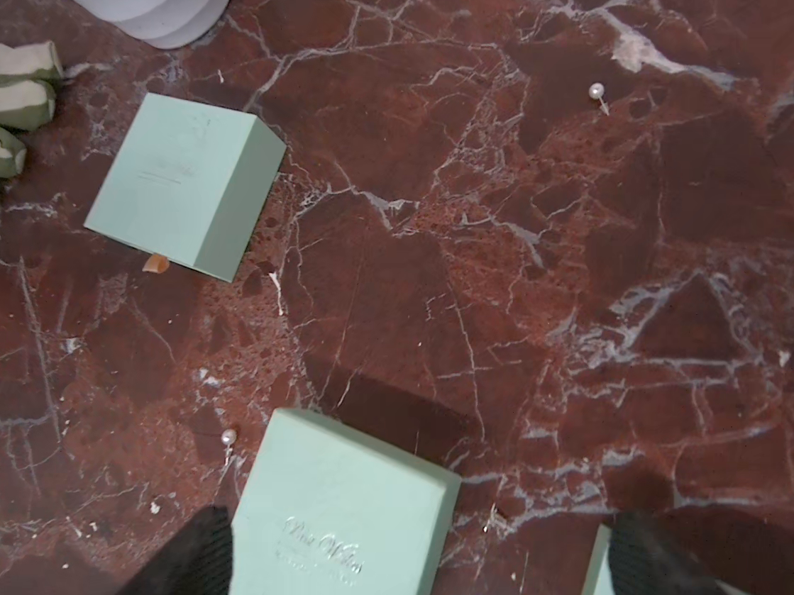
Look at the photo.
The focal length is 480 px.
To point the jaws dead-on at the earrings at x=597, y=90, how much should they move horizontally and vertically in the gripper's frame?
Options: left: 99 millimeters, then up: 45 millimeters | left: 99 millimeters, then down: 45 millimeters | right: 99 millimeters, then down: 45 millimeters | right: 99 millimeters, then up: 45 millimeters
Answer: right: 99 millimeters, then up: 45 millimeters
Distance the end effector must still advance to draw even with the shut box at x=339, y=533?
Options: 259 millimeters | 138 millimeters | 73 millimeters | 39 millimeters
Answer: 73 millimeters
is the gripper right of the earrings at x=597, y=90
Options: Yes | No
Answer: No
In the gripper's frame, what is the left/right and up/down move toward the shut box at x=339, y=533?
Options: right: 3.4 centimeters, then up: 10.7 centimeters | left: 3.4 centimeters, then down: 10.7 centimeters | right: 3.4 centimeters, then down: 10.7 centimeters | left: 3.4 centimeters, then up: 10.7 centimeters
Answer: left: 3.4 centimeters, then down: 10.7 centimeters
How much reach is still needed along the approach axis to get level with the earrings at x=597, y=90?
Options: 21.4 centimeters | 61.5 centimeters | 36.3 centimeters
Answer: 21.4 centimeters
